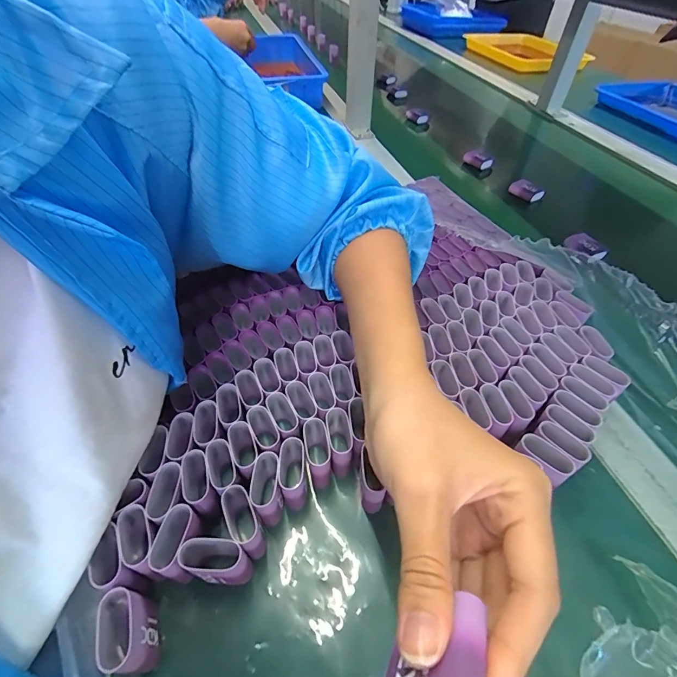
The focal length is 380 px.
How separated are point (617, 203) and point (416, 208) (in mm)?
499

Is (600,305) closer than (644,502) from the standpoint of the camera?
No

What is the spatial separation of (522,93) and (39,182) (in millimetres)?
1057

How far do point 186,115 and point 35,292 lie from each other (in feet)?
0.380

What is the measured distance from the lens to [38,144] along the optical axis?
144mm

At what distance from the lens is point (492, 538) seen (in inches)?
6.47

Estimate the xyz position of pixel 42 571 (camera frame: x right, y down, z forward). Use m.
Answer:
(-0.149, 0.118, 0.194)

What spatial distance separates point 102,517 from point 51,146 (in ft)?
0.599

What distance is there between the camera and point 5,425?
179mm

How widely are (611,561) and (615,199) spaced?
1.908 feet

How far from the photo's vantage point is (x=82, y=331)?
7.44 inches

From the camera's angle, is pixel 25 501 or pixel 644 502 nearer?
pixel 25 501

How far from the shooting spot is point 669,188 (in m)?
0.608

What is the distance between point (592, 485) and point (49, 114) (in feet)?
1.242

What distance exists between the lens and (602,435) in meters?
0.305

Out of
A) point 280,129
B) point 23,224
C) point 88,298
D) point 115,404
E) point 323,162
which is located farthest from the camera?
point 323,162

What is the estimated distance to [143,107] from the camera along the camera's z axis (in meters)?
0.181

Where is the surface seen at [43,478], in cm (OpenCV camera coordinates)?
(-14.6, 6.9, 19.0)

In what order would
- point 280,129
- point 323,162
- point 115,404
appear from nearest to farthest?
point 115,404, point 280,129, point 323,162

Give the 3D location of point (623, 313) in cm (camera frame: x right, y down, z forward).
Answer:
(23.4, -2.0, 30.3)

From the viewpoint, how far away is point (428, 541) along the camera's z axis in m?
0.140

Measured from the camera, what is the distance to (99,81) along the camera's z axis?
0.147 m

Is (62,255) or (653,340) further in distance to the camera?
(653,340)
